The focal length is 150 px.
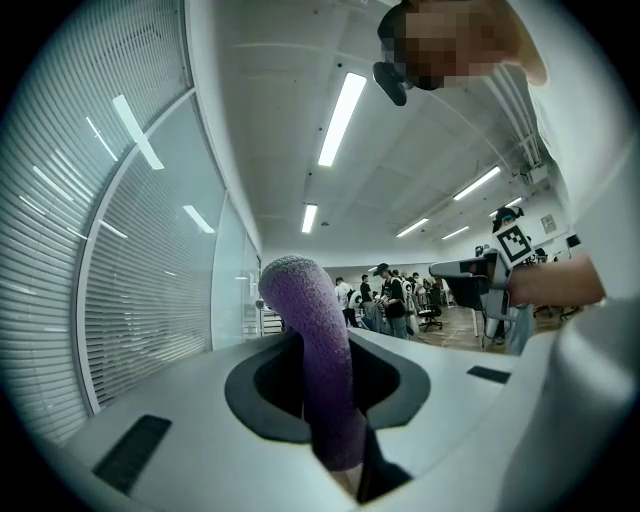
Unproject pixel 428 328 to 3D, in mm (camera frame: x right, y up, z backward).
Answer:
(2732, -1936, -3218)

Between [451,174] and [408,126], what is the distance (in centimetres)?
208.0

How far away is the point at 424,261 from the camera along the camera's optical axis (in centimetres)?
599.1

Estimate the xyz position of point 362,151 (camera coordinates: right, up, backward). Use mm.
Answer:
(795, 2082, -2659)

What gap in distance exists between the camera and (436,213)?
4499 millimetres

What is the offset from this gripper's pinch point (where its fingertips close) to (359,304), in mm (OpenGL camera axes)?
(870, -1167, -3380)

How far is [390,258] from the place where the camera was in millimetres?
5664

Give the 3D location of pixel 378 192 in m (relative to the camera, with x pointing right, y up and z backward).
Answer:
(1.543, 1.726, -3.903)

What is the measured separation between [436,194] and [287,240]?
503.0cm

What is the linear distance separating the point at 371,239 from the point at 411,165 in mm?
3142

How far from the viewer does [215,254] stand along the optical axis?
4.312ft

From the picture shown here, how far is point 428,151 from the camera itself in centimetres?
251.9

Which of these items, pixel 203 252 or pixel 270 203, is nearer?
pixel 203 252

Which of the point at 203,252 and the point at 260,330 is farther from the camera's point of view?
the point at 260,330

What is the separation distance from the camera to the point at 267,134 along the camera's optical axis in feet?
6.832

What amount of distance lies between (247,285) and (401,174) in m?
4.256

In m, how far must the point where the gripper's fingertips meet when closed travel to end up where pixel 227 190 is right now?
2.008

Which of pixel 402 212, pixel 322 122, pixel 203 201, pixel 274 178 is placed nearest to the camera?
pixel 203 201

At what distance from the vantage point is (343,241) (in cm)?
544.0

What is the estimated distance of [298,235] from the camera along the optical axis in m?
5.146

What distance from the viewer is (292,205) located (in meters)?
4.146

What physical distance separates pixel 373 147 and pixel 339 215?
2.527m

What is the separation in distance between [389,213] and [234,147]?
4814mm

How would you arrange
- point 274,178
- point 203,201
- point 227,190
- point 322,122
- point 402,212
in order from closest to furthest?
point 203,201 < point 227,190 < point 322,122 < point 274,178 < point 402,212

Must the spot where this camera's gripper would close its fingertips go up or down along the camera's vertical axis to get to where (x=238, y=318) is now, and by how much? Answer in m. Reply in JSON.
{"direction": "down", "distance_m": 0.879}

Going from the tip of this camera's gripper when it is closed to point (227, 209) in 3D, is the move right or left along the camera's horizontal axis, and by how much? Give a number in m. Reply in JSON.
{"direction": "left", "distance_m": 1.187}

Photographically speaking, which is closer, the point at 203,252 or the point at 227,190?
the point at 203,252
